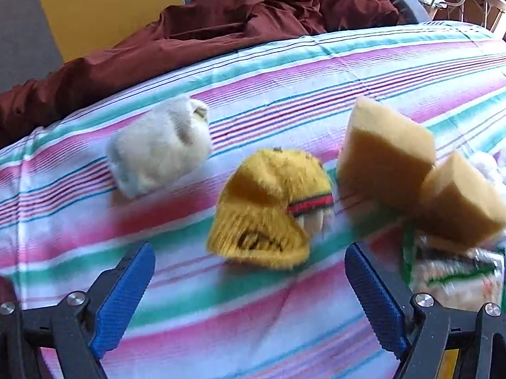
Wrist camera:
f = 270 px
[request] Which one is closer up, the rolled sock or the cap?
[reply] the cap
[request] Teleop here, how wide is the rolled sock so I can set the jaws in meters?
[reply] 0.052 meters
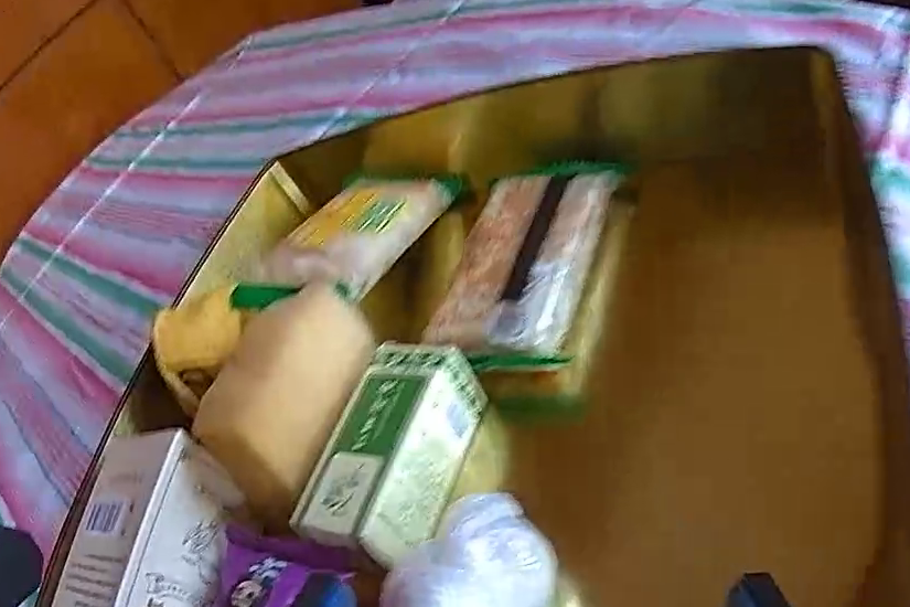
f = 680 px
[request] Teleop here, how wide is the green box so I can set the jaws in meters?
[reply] 0.042 meters
